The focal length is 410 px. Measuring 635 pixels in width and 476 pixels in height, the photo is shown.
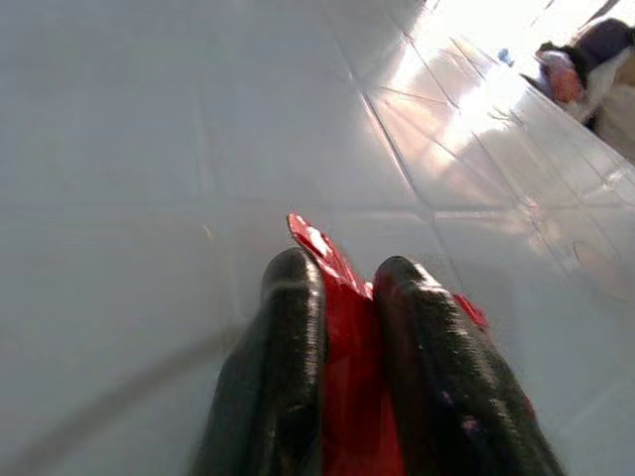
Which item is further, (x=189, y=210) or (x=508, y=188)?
(x=508, y=188)

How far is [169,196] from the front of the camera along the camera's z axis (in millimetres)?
123

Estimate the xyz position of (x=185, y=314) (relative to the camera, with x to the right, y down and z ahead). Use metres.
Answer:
(-0.034, 0.021, 0.102)

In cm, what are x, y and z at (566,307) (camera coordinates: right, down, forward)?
(12.4, 3.8, 20.1)

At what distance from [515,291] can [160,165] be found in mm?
162

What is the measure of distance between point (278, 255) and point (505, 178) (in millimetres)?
211

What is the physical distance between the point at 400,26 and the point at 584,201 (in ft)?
0.736

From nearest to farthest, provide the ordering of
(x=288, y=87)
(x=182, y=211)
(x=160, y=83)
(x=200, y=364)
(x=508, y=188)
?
1. (x=200, y=364)
2. (x=182, y=211)
3. (x=160, y=83)
4. (x=288, y=87)
5. (x=508, y=188)

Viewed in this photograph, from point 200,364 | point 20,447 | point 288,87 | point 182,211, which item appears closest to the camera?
point 20,447

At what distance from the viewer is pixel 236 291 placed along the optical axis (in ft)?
0.362

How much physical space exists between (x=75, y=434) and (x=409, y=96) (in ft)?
0.849

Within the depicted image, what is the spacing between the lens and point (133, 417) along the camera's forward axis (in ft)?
0.280

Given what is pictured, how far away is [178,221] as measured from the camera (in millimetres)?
119

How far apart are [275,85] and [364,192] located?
0.070 metres

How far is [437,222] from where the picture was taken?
190 millimetres

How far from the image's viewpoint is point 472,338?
70mm

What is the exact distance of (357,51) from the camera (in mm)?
279

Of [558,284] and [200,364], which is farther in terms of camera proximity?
[558,284]

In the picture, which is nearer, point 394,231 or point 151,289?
point 151,289

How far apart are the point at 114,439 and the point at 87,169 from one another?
75 mm

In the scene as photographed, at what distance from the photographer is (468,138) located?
0.283m

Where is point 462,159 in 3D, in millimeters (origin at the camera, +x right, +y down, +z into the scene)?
(91, -47, 254)

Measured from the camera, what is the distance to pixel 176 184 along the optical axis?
0.128 metres
